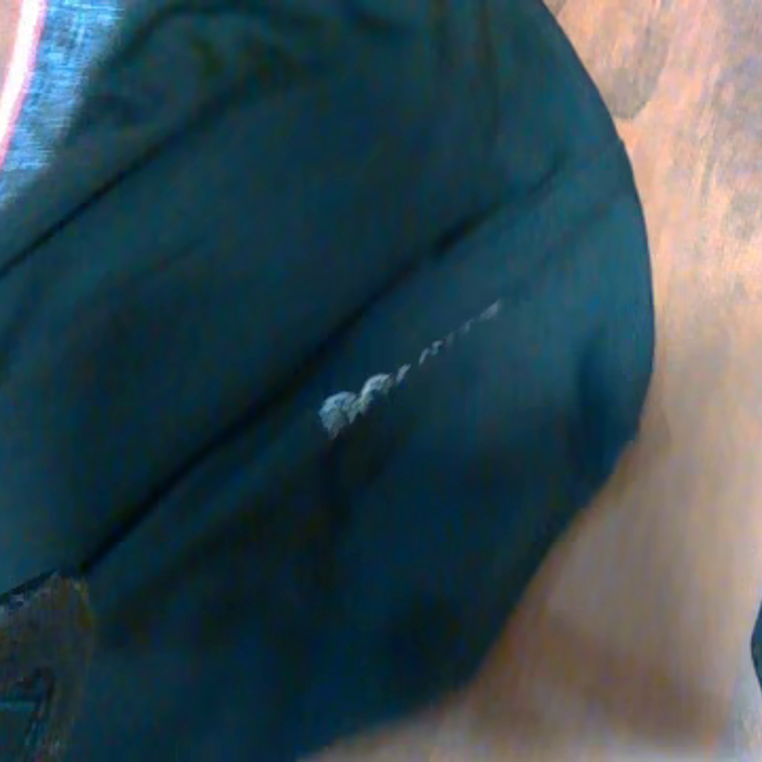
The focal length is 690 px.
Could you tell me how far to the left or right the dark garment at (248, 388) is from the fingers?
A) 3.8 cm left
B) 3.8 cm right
A)
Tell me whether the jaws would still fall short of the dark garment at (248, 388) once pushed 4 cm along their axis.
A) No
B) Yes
B)
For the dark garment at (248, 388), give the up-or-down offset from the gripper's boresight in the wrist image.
0.7 cm up
